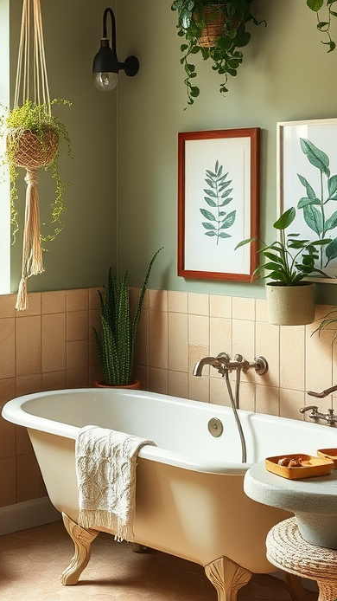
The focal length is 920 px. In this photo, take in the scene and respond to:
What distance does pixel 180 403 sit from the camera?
13.1 feet

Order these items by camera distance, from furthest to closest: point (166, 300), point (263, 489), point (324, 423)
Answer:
point (166, 300)
point (324, 423)
point (263, 489)

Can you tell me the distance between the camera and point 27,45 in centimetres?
417

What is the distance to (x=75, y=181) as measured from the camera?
446cm

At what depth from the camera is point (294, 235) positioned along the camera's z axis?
375 cm

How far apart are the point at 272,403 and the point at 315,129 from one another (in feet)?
3.79

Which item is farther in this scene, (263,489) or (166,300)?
(166,300)

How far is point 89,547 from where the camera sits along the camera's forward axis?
3.70m

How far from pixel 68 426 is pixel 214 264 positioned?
3.45 feet

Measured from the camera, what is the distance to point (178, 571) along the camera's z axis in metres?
3.84

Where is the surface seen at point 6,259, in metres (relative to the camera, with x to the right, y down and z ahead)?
(-0.75, -0.19, 4.24)

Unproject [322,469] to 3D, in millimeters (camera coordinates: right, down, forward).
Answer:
(419, 459, 2522)

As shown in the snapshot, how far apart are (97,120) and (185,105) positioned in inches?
20.4

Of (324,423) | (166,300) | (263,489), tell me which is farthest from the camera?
(166,300)

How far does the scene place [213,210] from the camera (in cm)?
414

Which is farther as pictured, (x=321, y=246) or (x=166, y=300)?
(x=166, y=300)

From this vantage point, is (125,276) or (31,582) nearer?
(31,582)

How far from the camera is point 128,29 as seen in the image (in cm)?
449

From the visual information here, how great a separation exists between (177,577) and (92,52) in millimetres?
2474

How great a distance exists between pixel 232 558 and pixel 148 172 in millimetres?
2015

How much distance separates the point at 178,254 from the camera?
4.31 m

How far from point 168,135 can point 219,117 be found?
36cm

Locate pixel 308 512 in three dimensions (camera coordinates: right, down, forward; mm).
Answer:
(357, 537, 2359)
